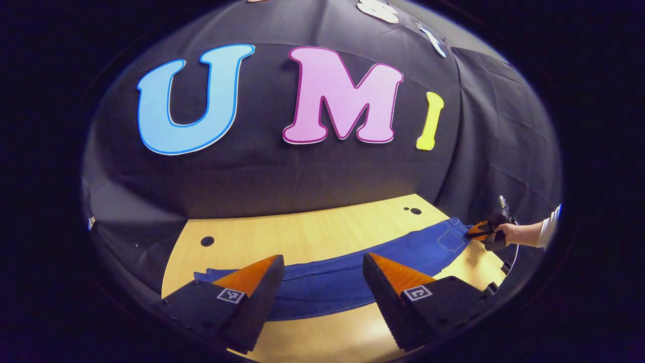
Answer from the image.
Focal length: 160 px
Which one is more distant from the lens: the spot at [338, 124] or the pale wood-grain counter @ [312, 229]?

the pale wood-grain counter @ [312, 229]

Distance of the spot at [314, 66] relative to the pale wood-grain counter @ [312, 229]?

around 22.1 inches

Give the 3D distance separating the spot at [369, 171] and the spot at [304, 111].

around 13.2 inches

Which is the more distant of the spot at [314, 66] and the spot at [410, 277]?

the spot at [314, 66]

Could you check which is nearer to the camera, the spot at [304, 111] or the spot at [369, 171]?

the spot at [304, 111]

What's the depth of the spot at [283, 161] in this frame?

around 17.3 inches

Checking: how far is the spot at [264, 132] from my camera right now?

around 14.3 inches

